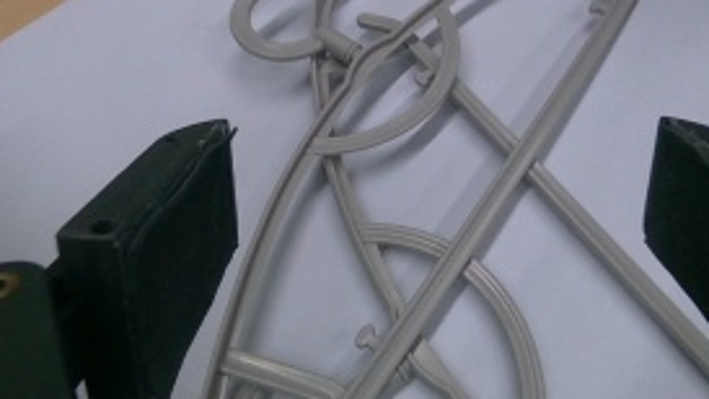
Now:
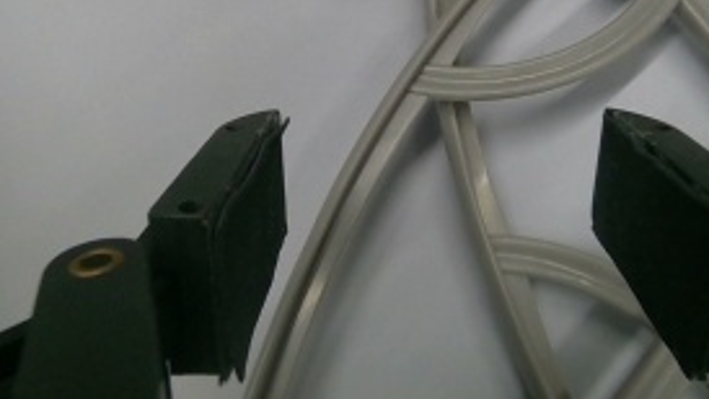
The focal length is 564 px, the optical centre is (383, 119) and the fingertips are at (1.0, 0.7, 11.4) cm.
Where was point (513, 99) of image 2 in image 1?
[366, 151]
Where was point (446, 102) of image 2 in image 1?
[328, 156]
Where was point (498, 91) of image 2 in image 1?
[357, 146]
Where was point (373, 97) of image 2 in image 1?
[288, 164]
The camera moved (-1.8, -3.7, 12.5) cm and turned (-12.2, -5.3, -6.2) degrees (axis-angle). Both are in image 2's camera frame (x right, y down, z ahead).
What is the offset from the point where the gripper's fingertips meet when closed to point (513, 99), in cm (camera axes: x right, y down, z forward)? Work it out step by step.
In image 1: (366, 151)
Lens distortion: small
With the camera's turn undone = (366, 151) rotated by (12.2, 5.3, 6.2) degrees = (422, 31)
Shift in x = 422 - 513 = -91 px
Pixels from centre = 422 - 383 = 39 px
Depth = (focal length * move right - pixels from centre * move ahead) / shift = (564 * (-1.8) - 39 * 12.5) / (-91) = (-1015.2 - 487.5) / (-91) = -1502.7 / (-91) = 16.5 cm
Right of the camera = (x - centre x) * depth / focal length = (513 - 383) * 16.5 / 564 = 3.8 cm
Down from the camera = (y - centre y) * depth / focal length = (99 - 119) * 16.5 / 564 = -0.6 cm
Offset = (right, down, depth) - fingertips = (3.8, -0.6, 16.5) - (1.0, 0.7, 11.4) = (2.8, -1.3, 5.1) cm
Is that point where the fingertips would close? no
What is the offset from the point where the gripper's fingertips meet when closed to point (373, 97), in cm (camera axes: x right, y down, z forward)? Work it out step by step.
In image 1: (288, 164)
Lens distortion: small
With the camera's turn undone = (288, 164) rotated by (12.2, 5.3, 6.2) degrees = (343, 36)
Shift in y = 36 - 97 = -61 px
Pixels from centre = 36 - 119 = -83 px
Depth = (focal length * move down - pixels from centre * move ahead) / shift = (564 * (-3.7) - (-83) * 12.5) / (-61) = (-2086.8 - (-1037.5)) / (-61) = -1049.3 / (-61) = 17.2 cm
Right of the camera = (x - centre x) * depth / focal length = (373 - 383) * 17.2 / 564 = -0.3 cm
Down from the camera = (y - centre y) * depth / focal length = (97 - 119) * 17.2 / 564 = -0.7 cm
Offset = (right, down, depth) - fingertips = (-0.3, -0.7, 17.2) - (1.0, 0.7, 11.4) = (-1.3, -1.4, 5.8) cm
Is that point where the fingertips would close? no
